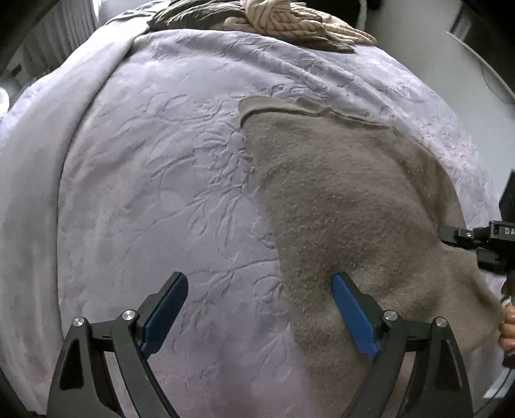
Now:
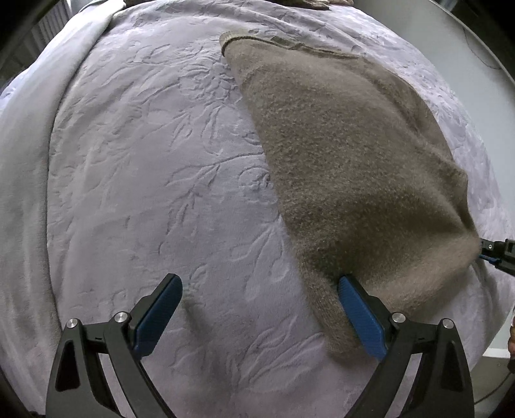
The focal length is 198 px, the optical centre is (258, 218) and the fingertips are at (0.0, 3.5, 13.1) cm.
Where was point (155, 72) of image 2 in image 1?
[169, 134]
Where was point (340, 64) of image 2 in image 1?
[368, 139]
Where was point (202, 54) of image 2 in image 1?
[221, 117]
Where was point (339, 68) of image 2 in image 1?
[367, 145]
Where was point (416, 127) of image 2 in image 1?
[435, 215]
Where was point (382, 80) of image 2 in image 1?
[409, 161]
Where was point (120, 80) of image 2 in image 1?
[132, 135]
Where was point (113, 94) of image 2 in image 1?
[124, 152]
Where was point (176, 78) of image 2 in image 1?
[191, 149]
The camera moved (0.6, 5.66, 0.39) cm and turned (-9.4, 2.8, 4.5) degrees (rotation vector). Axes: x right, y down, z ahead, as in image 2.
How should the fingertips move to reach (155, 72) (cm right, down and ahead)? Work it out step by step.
Same point in image 1: (169, 134)
Lens distortion: too large to triangulate
Depth ≈ 15.4 cm
Right of the camera ≈ -11.6 cm
Down from the camera ≈ -16.3 cm
From the fingertips = (right, down, depth) − fingertips = (-11.6, -16.3, 15.4) − (0.0, 3.5, 13.1) = (-11.6, -19.8, 2.3) cm
Is that point where the fingertips would close? no
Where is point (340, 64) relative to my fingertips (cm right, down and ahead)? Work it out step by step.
Same point in image 1: (368, 139)
Lens distortion: too large to triangulate
Depth ≈ 14.7 cm
Right of the camera ≈ 8.5 cm
Down from the camera ≈ -16.0 cm
From the fingertips = (right, down, depth) − fingertips = (8.5, -16.0, 14.7) − (0.0, 3.5, 13.1) = (8.5, -19.5, 1.6) cm
Is that point where the fingertips would close? no
